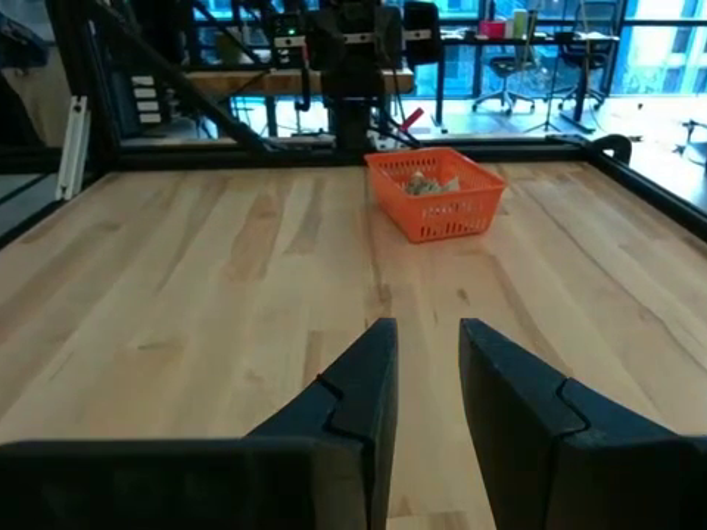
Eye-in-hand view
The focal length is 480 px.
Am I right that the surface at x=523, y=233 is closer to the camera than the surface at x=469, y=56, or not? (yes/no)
Yes.
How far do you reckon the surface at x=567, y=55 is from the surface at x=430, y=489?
419.1 cm.
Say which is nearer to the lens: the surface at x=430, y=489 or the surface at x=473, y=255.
The surface at x=430, y=489.
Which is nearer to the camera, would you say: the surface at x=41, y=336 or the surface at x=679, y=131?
The surface at x=41, y=336.
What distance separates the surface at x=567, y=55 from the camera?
365.7 cm.
